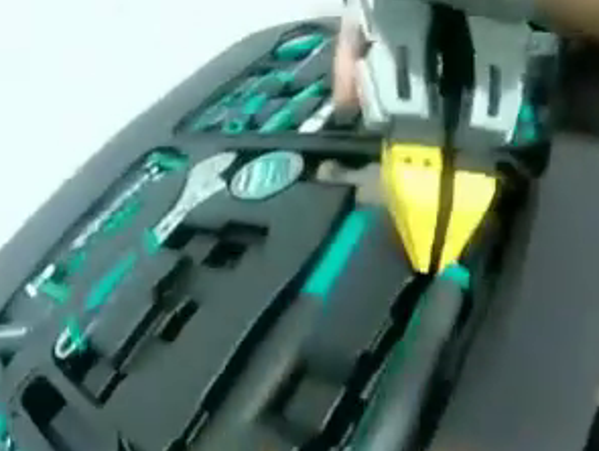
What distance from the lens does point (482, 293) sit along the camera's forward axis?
171 millimetres

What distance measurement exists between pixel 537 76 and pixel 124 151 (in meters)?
0.49

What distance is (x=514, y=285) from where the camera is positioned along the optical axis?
0.17 meters

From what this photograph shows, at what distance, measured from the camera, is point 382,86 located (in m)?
0.17

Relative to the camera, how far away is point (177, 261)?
0.871 feet

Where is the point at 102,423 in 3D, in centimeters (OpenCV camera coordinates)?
(-10.3, 9.7, 18.6)

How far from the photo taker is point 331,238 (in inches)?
9.33

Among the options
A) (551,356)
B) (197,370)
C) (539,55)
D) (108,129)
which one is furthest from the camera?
(108,129)

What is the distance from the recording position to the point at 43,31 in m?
0.52

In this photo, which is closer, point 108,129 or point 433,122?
point 433,122

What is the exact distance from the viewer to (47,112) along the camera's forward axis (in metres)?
0.56

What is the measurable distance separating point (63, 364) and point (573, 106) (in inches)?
15.83

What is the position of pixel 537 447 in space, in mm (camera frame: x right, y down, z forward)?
(96, 88, 138)

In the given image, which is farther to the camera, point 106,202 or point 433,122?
point 106,202

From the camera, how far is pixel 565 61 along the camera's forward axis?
31.6cm

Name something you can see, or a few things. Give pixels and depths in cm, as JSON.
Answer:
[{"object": "open toolbox", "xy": [212, 321], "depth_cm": 21.5}]

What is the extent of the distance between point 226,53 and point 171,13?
0.13 metres

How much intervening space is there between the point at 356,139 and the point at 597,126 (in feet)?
0.59
